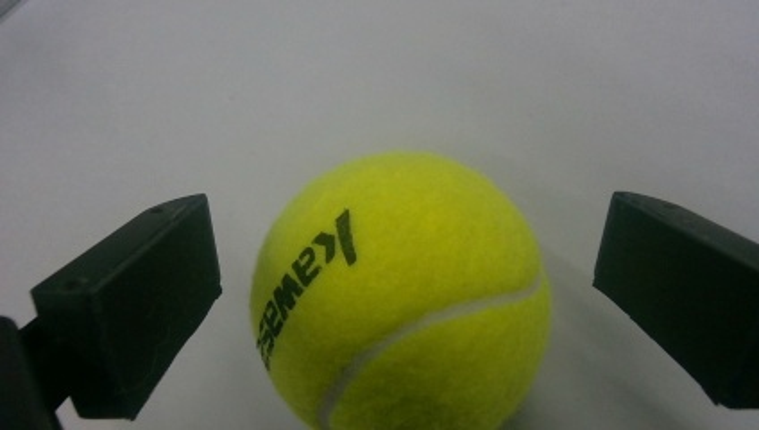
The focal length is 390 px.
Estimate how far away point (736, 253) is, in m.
0.06
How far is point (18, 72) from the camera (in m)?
0.22
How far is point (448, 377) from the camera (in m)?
0.06
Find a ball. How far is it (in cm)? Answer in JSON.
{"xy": [401, 291], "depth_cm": 6.2}
